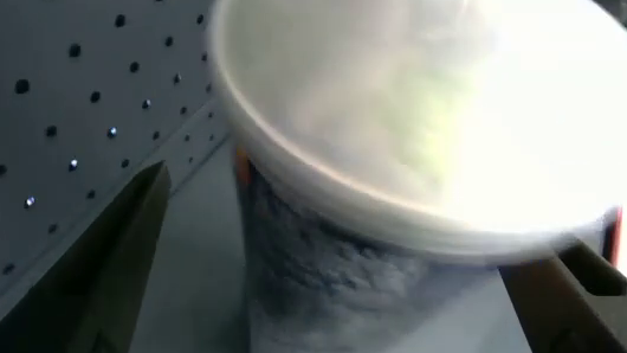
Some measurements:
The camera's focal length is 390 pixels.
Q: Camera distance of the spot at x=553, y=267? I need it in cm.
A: 8.9 centimetres
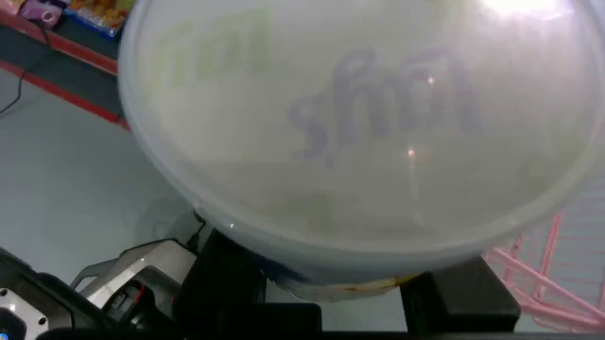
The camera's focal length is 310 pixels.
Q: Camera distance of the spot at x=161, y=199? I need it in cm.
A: 117.1 centimetres
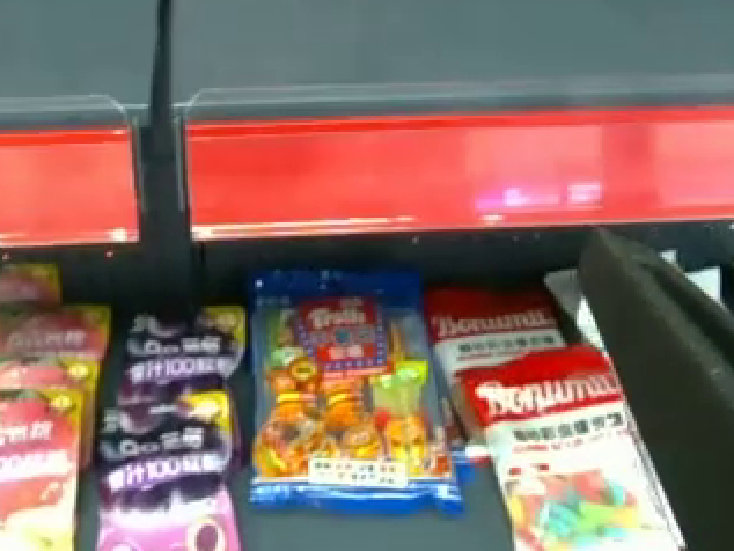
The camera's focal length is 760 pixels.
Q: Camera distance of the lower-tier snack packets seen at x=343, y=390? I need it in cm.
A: 63.6 centimetres
